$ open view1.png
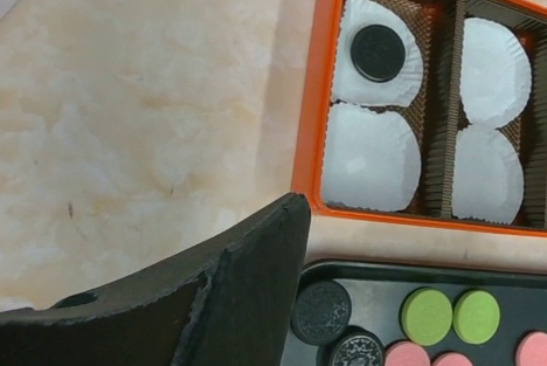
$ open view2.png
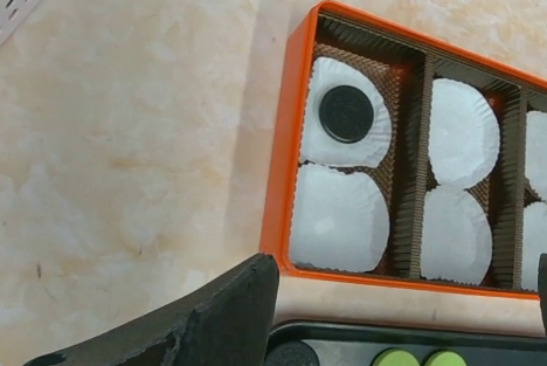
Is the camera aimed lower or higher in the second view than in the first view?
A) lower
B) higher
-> B
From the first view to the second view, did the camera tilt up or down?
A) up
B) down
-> A
